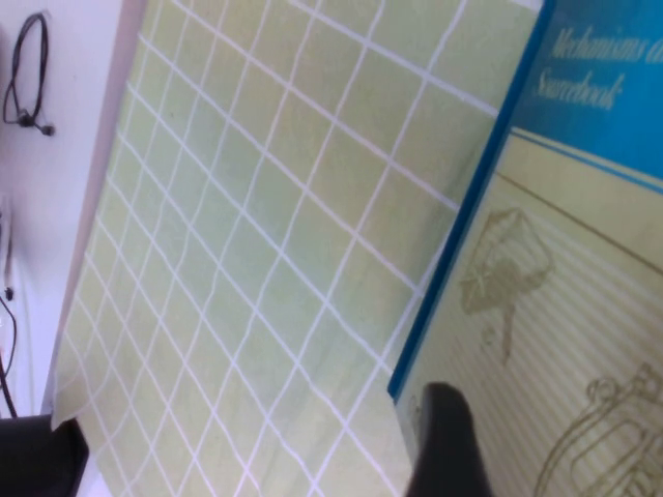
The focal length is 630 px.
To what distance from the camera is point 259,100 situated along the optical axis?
1.194 feet

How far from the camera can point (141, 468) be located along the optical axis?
45.6 cm

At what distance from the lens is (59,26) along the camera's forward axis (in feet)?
2.17

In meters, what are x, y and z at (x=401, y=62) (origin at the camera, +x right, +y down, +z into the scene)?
(0.032, -0.088, 0.279)

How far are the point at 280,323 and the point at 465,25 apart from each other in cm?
17.3

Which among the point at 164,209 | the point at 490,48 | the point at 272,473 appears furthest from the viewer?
the point at 164,209

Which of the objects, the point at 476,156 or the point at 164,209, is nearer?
the point at 476,156

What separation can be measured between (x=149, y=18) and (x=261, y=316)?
10.84 inches

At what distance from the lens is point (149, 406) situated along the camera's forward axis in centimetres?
45.1

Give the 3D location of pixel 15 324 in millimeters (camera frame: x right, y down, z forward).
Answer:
(-360, 71, 726)

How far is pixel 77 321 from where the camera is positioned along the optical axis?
0.57 m

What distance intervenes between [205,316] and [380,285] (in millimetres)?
158

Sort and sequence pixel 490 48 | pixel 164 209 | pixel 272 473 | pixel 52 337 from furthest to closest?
pixel 52 337, pixel 164 209, pixel 272 473, pixel 490 48

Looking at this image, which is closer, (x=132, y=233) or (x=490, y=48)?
(x=490, y=48)

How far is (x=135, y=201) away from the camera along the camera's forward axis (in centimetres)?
49.0

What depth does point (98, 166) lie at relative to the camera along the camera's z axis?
21.81 inches

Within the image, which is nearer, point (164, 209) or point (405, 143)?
point (405, 143)

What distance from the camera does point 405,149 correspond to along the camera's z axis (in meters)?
0.27

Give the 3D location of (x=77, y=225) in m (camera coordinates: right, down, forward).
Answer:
(-0.234, -0.034, 0.585)

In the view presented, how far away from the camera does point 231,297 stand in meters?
0.38

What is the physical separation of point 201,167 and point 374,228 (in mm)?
171

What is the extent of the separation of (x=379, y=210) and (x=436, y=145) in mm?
41

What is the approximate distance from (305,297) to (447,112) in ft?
0.39
